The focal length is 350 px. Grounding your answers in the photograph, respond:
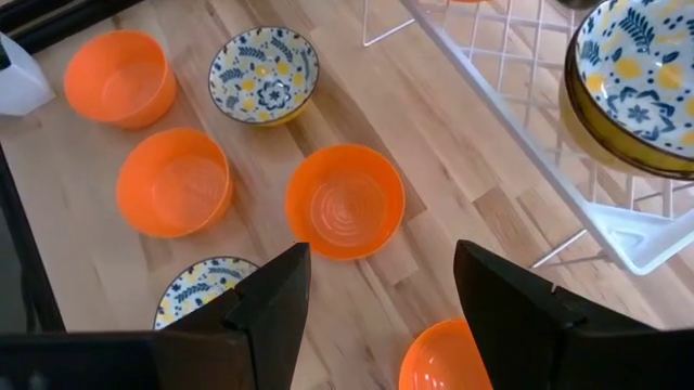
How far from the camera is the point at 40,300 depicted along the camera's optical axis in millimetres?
392

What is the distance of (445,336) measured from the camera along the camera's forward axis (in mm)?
348

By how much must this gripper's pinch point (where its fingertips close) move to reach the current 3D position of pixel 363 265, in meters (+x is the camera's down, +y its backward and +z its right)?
(0.057, -0.274, -0.001)

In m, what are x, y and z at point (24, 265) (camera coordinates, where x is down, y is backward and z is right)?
(0.080, -0.404, -0.384)

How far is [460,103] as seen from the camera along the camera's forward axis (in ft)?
1.40

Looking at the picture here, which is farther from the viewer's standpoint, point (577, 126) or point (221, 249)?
point (221, 249)

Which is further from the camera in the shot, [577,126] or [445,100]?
[445,100]

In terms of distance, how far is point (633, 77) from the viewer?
0.766ft

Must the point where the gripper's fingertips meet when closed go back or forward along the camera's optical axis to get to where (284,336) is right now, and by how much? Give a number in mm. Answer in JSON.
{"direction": "back", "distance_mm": 32}

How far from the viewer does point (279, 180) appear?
1.353 ft

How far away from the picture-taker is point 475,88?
0.864 ft

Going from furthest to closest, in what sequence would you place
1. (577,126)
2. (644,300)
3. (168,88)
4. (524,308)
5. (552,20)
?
1. (552,20)
2. (168,88)
3. (644,300)
4. (577,126)
5. (524,308)

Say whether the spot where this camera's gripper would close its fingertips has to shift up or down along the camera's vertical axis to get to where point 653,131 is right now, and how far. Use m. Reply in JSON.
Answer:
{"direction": "up", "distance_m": 0.060}

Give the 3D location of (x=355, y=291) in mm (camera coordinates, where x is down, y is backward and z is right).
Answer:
(102, -377, 0)

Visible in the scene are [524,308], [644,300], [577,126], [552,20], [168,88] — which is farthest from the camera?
[552,20]

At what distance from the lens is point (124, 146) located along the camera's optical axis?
434 mm

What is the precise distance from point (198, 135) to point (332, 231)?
0.18 m

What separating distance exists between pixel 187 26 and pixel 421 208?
0.40m

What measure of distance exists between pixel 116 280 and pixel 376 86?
1.243 feet

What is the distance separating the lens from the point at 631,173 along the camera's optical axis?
0.21 metres

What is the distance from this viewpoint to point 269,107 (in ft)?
1.39

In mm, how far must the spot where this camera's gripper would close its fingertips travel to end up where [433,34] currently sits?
226

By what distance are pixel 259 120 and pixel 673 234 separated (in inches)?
15.11

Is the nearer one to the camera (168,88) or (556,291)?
(556,291)

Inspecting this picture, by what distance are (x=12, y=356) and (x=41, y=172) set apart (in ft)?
1.75

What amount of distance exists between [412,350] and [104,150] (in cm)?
43.1

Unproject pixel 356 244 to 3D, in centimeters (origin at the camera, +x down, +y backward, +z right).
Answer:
(5.2, -38.5, 0.2)
